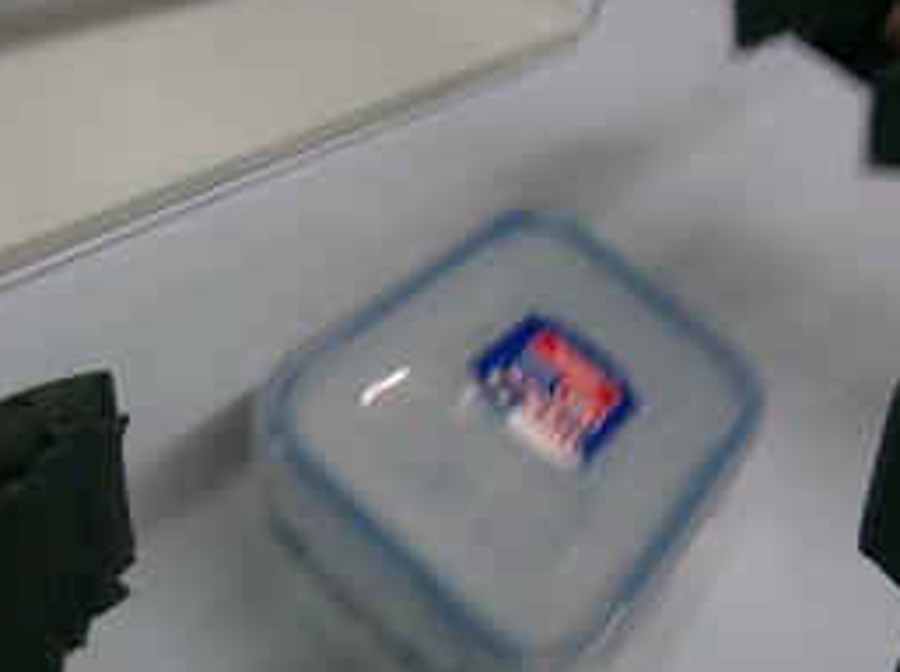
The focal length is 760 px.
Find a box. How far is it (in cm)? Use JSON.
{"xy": [513, 449], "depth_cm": 17.2}
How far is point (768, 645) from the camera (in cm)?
22.3
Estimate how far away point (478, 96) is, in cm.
34.2
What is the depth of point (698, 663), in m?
0.21
